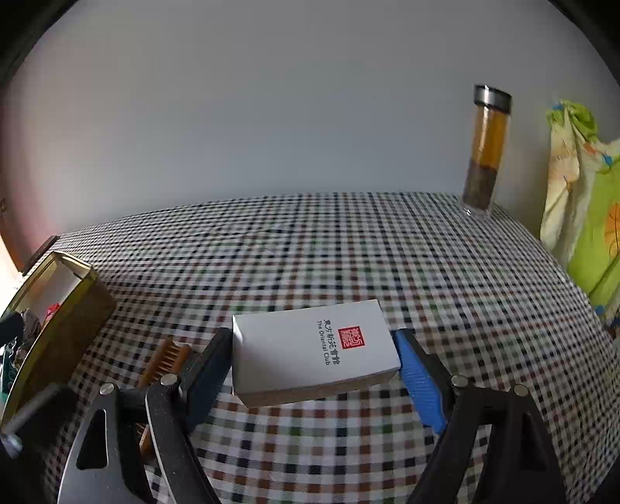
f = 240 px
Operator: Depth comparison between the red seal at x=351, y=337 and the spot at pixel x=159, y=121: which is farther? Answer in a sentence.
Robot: Comparing how far the red seal at x=351, y=337 and the spot at pixel x=159, y=121 are from the camera, the farther is the spot at pixel x=159, y=121.
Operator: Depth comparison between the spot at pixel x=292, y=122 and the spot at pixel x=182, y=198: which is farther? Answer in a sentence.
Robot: Comparing how far the spot at pixel x=292, y=122 and the spot at pixel x=182, y=198 are from the camera, the farther is the spot at pixel x=182, y=198.
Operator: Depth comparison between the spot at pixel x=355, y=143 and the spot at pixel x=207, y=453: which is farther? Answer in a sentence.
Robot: Comparing how far the spot at pixel x=355, y=143 and the spot at pixel x=207, y=453 are from the camera, the farther is the spot at pixel x=355, y=143.
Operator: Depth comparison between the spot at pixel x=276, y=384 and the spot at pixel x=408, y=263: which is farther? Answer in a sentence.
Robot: Comparing how far the spot at pixel x=276, y=384 and the spot at pixel x=408, y=263 are from the camera, the farther is the spot at pixel x=408, y=263.
